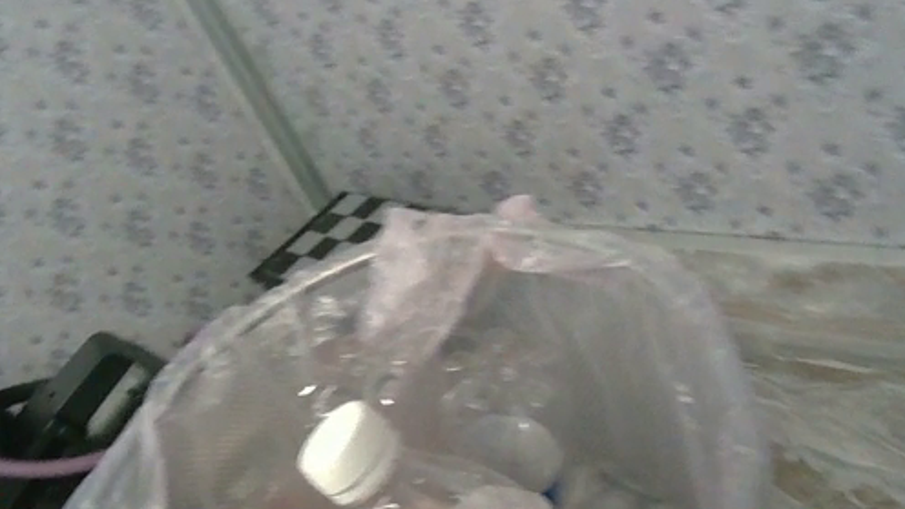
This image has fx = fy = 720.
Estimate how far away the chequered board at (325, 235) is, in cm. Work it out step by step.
Actual span ~ 18.6 cm
Edge pixels: (257, 280), (381, 199)
Span in pixels = sqrt((381 - 257)**2 + (280 - 199)**2) = 148 px
Distance = focal length * actual span / span in pixels = 720 * 18.6 / 148 = 90.5 cm
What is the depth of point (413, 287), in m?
0.325
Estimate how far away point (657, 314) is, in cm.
25.1
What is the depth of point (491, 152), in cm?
79.0
